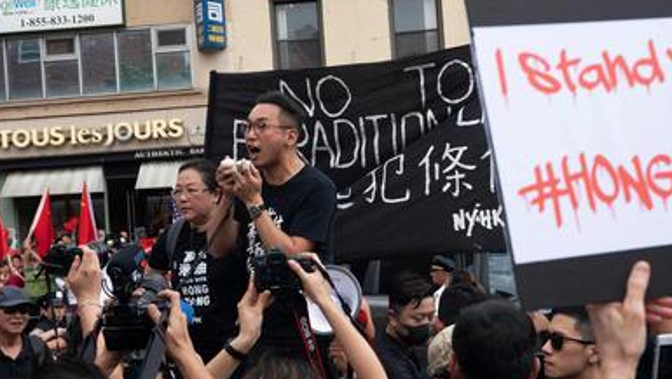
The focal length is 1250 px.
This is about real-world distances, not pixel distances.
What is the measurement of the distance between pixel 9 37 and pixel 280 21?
5.73m

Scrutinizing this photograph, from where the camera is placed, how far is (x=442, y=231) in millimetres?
7955

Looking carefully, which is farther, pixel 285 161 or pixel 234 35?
pixel 234 35

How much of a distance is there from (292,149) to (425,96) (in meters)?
3.03

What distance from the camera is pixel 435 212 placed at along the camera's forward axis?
7934 millimetres

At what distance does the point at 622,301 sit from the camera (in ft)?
8.35

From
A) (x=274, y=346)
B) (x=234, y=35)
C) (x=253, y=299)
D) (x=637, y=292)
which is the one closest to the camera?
(x=637, y=292)

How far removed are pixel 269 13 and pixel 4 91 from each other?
5882mm

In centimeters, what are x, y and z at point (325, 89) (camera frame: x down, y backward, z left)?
(-65, -814, 7)

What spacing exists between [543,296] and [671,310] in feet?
1.40

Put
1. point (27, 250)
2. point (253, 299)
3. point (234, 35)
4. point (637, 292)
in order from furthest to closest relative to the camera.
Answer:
point (234, 35) > point (27, 250) > point (253, 299) > point (637, 292)

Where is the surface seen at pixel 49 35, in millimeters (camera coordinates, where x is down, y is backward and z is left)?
(-3186, -25901, 5935)

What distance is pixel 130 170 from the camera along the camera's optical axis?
83.9 ft

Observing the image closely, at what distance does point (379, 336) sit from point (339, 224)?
52.8 inches

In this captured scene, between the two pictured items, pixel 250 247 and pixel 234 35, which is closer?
pixel 250 247

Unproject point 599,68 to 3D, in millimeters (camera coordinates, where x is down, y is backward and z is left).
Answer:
(-261, -2691, -571)

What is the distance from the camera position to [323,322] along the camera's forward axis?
4.22m

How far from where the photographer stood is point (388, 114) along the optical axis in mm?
8113

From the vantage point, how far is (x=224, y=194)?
5.11 m

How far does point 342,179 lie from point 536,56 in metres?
5.56

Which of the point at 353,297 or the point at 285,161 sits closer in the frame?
the point at 353,297

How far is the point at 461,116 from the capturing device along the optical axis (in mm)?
8131

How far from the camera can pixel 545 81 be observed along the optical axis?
2617 millimetres
